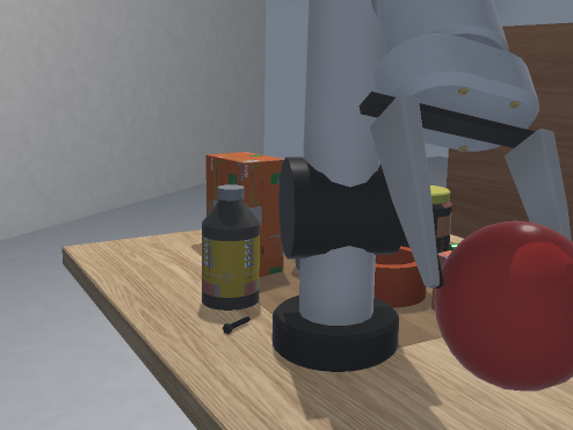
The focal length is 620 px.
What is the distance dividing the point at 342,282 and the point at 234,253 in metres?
0.169

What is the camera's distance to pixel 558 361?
0.242m

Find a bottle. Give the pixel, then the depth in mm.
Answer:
(230, 253), 702 mm

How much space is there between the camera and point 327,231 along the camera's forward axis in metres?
0.552

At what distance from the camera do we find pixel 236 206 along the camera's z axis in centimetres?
70.8

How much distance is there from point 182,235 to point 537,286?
83.6 centimetres

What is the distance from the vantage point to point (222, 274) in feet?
2.323

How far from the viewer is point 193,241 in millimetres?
1000

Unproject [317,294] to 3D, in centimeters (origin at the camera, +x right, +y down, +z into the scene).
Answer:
(2.9, 7.4, 58.5)

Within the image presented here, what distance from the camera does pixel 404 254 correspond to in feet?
2.588

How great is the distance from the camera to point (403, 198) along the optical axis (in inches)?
11.19

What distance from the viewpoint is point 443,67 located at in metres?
0.297

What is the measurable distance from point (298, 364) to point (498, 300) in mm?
358

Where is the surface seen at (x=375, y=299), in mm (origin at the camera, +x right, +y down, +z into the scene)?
(93, 89, 651)
